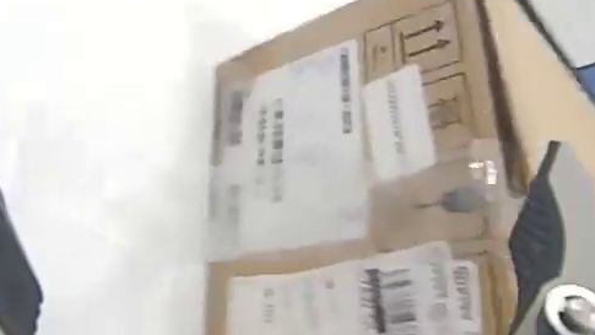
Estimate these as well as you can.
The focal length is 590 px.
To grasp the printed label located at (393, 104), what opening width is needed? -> 0.026 metres or so.
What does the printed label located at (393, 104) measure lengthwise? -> 0.046 metres or so.
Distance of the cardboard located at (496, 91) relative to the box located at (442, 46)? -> It's about 0.030 metres.
